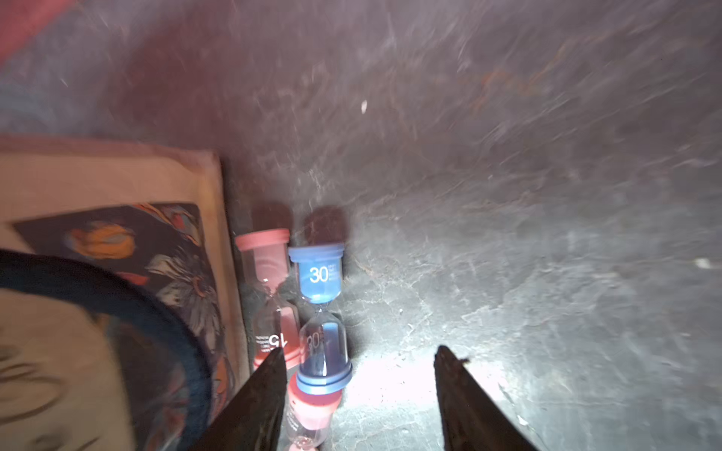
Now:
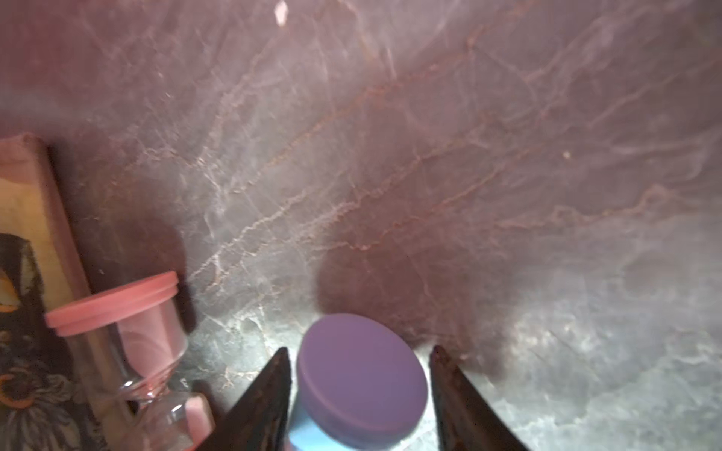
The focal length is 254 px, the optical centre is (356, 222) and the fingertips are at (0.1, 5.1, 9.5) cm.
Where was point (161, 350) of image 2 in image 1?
[280, 267]
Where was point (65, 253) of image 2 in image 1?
[220, 218]
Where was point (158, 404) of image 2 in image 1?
[273, 301]
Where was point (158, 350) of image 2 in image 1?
[279, 267]
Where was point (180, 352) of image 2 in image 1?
[287, 273]
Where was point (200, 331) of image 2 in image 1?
[293, 268]
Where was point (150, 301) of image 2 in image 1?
[276, 240]
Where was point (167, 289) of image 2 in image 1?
[284, 237]
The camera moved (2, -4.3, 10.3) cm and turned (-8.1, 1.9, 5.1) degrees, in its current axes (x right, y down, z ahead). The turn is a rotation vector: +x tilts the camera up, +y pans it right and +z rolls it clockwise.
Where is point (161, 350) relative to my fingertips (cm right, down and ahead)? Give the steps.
Match in image 1: (280, 267)
Lens distortion: small
With the camera's turn undone = (280, 267) rotated by (8.1, -1.9, -5.1) degrees = (275, 238)
Parallax in x = 275 - 161 = 114 px
Pixels from centre = 275 - 356 = -81 px
Depth = (focal length * move right - pixels from centre * move ahead) / parallax = (254 * 2 - (-81) * 10.3) / 114 = (508 - (-834.3)) / 114 = 1342.3 / 114 = 11.8 cm
Right of the camera: about -9.1 cm
Down from the camera: about 5.6 cm
Offset = (right, down, depth) - fingertips = (-9.1, 5.6, 11.8) - (0.1, 5.1, 9.5) = (-9.2, 0.5, 2.3) cm
Would closing now pinch that exact spot? no
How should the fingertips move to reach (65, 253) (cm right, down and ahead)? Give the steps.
Match in image 1: (220, 218)
Lens distortion: small
With the camera's turn undone = (220, 218) rotated by (8.1, -1.9, -5.1) degrees = (206, 194)
Parallax in x = 206 - 65 = 141 px
Pixels from centre = 206 - 356 = -150 px
Depth = (focal length * move right - pixels from centre * move ahead) / parallax = (254 * 2 - (-150) * 10.3) / 141 = (508 - (-1545)) / 141 = 2053 / 141 = 14.6 cm
Right of the camera = (x - centre x) * depth / focal length = (65 - 356) * 14.6 / 254 = -16.7 cm
Down from the camera = (y - centre y) * depth / focal length = (253 - 222) * 14.6 / 254 = 1.8 cm
Offset = (right, down, depth) - fingertips = (-16.7, 1.8, 14.6) - (0.1, 5.1, 9.5) = (-16.8, -3.3, 5.1) cm
Would closing now pinch that exact spot? no
